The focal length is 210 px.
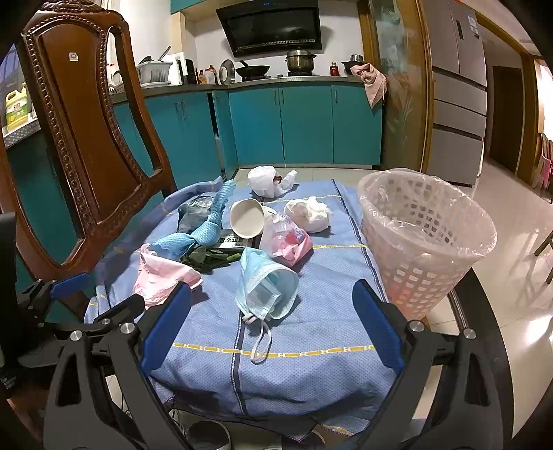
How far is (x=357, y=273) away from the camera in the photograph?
0.248 meters

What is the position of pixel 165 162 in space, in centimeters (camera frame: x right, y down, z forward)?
(-26.2, -15.0, 45.3)

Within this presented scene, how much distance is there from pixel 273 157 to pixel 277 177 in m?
1.424

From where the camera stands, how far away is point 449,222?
345 mm

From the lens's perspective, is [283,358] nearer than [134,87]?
Yes

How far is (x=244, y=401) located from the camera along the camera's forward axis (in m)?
0.159

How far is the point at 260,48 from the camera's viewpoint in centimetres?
153.7

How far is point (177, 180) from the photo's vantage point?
99.9cm

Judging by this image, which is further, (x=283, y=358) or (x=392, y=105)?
(x=392, y=105)

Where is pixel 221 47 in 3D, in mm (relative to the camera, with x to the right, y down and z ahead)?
(-554, -1856, 1604)

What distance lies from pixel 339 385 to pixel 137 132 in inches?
36.69

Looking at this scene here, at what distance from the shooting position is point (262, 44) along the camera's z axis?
1.502 meters

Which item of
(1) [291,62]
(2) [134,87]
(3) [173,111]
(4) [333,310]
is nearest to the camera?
(4) [333,310]

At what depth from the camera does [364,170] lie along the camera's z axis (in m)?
1.683

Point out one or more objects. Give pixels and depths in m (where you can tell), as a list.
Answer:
- carved wooden chair (86, 138)
- white bag (264, 180): 0.416 m
- fridge (456, 93)
- tipped white paper cup (247, 218): 0.287 m
- pink-filled clear bag (287, 239)
- blue face mask (266, 287): 0.195 m

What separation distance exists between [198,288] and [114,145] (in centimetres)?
30.6

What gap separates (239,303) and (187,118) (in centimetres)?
114.7

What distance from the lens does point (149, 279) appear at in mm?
234
